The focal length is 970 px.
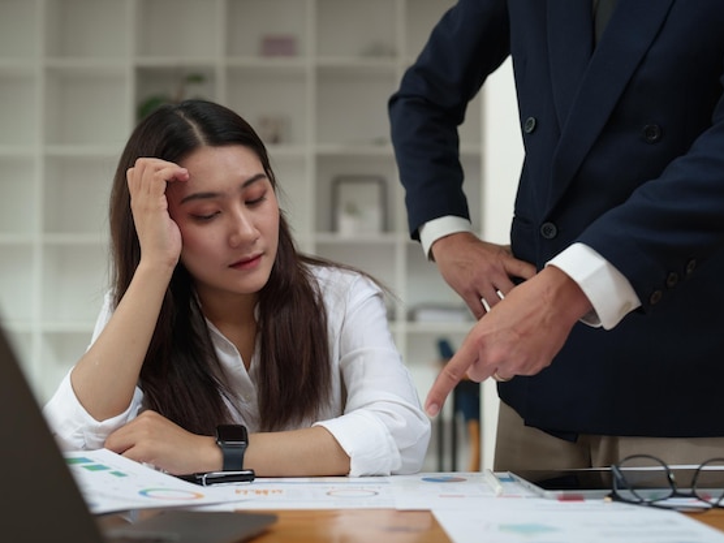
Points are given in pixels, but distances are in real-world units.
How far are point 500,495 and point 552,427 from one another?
0.36m

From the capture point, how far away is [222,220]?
1.62 m

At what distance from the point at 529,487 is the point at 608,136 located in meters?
0.50

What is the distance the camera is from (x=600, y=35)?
4.22 ft

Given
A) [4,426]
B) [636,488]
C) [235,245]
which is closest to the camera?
[4,426]

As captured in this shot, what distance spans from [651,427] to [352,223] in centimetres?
423

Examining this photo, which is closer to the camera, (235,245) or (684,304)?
(684,304)

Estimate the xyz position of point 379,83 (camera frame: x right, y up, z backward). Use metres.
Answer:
(0.10, 1.09, -5.60)

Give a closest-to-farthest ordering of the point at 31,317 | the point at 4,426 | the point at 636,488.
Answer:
the point at 4,426, the point at 636,488, the point at 31,317

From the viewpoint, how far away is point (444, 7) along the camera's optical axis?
5626 millimetres

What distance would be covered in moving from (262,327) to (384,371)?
9.8 inches

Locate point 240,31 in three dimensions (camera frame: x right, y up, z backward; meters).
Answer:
(-0.71, 1.40, -5.64)

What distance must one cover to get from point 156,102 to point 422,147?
4.13m

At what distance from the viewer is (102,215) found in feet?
17.9

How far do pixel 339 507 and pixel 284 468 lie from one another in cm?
33

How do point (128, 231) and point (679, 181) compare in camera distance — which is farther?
point (128, 231)

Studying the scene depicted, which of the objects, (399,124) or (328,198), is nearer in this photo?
(399,124)

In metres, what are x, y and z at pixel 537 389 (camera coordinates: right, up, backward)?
(0.24, -0.16, -1.34)

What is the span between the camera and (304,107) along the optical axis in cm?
559

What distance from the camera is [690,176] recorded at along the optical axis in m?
1.05

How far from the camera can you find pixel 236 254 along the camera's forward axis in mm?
1620

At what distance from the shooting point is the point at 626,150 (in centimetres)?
125

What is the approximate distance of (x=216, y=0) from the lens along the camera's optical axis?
18.1ft
